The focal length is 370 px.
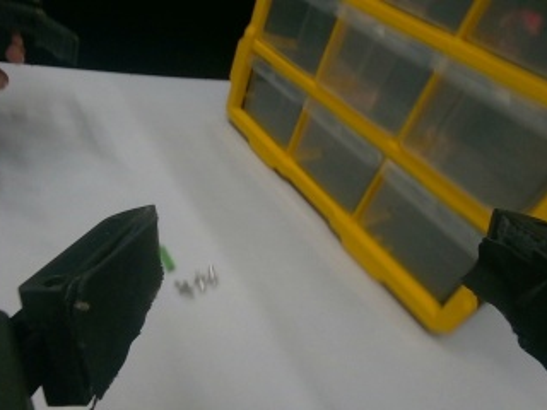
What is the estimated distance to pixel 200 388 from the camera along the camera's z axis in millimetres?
236

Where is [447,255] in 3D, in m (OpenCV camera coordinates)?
(0.147, 0.043, 0.310)

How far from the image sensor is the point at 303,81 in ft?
1.337

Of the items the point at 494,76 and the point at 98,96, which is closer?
the point at 494,76

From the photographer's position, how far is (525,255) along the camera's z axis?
0.078 metres

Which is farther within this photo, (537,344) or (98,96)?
(98,96)

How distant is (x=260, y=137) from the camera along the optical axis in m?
0.474

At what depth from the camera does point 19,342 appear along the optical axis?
0.202ft

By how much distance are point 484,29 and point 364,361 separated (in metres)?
0.266

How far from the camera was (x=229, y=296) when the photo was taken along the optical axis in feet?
0.979

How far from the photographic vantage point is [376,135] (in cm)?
34.5

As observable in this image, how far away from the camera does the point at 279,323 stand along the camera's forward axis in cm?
29.2

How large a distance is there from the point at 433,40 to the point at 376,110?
0.244ft

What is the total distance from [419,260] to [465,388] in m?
0.108

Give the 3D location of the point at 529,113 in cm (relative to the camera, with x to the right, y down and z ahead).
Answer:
(17.0, -6.1, 24.1)

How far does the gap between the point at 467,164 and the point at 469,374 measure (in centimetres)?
17.7

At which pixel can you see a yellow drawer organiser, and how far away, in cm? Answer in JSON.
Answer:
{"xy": [433, 128], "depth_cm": 30.2}
